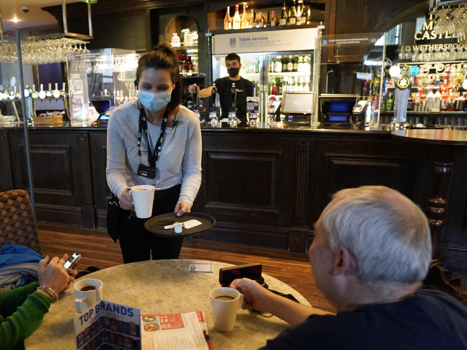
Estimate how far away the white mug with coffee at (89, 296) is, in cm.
131.3
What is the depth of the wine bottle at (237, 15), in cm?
680.9
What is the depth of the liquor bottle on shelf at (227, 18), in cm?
690.6
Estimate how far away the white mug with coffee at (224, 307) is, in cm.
122.9
